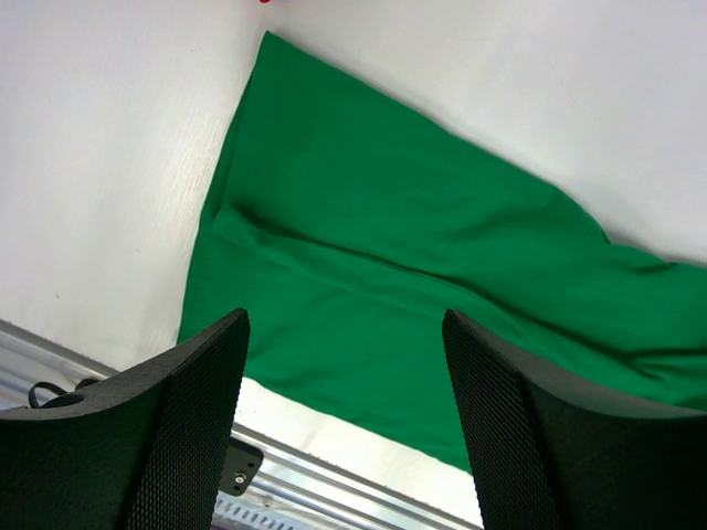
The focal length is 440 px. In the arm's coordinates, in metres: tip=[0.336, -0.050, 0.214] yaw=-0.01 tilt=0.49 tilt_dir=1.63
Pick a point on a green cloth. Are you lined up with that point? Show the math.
Green cloth: at (357, 221)
Where the gripper would land: (356, 193)
Error right in the image ≈ 0.000 m
Error up in the image ≈ -0.022 m
Image right, in the arm's axes = (cos(yaw), sin(yaw)) = (cos(-0.01), sin(-0.01)) = (1.000, -0.010)
Image up, in the arm's axes = (-sin(yaw), cos(yaw)) = (0.010, 1.000)
Move = error right × image right + error up × image up = 0.000 × (1.000, -0.010) + (-0.022) × (0.010, 1.000) = (0.000, -0.022) m
Goal = tip + move = (0.336, -0.050) + (0.000, -0.022) = (0.336, -0.072) m
Length of the move = √(0.000² + (-0.022)²) = 0.022 m
Lined up (within 0.02 m)? 0.022 ≥ 0.02, so no
